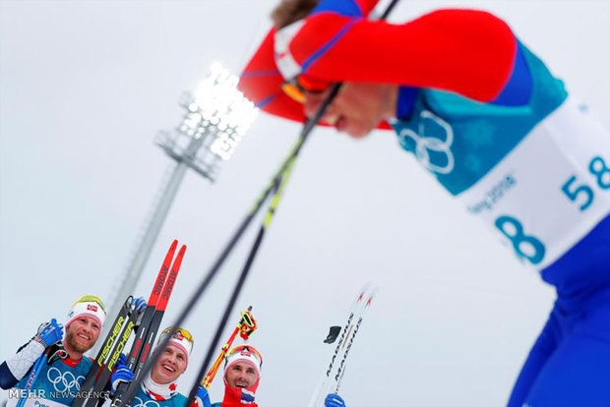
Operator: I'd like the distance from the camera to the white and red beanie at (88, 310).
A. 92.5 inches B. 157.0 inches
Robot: B. 157.0 inches
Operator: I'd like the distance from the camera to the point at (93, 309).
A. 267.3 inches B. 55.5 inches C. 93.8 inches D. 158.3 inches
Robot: D. 158.3 inches
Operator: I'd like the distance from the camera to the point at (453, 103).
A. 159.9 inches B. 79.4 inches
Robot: B. 79.4 inches
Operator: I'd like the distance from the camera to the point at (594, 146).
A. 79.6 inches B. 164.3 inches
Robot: A. 79.6 inches
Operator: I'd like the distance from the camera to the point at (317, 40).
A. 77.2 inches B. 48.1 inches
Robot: A. 77.2 inches
